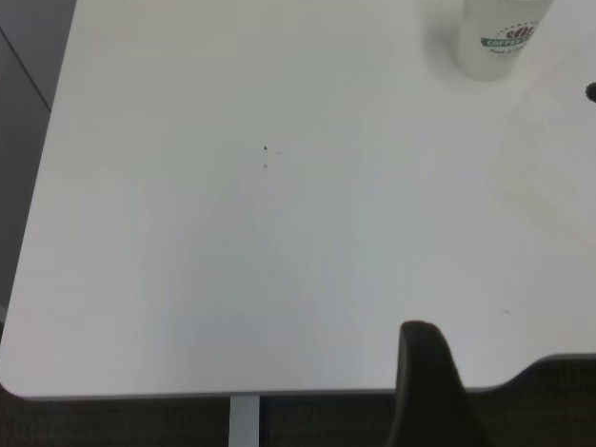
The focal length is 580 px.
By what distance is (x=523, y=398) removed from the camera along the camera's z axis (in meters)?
1.209

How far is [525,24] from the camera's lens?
51.3 centimetres

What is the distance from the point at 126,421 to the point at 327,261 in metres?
0.898

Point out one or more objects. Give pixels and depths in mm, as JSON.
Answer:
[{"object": "cup", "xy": [498, 39], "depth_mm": 537}]

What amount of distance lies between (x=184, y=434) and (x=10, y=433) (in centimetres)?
36.6

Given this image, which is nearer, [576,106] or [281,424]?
[576,106]

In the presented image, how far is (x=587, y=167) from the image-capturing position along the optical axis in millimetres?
544

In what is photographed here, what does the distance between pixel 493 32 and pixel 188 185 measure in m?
0.312

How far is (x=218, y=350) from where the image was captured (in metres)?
0.478

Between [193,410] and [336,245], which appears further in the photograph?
[193,410]

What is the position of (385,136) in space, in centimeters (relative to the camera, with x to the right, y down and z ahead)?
(8.5, -8.5, 56.8)

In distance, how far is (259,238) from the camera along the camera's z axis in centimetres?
52.3

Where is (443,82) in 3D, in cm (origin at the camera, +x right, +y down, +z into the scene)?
(14.7, -14.4, 59.5)

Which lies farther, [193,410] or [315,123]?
[193,410]

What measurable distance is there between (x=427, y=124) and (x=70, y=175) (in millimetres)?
346

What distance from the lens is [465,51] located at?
0.579 m

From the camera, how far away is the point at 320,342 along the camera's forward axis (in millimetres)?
478

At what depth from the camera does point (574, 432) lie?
117.3 cm
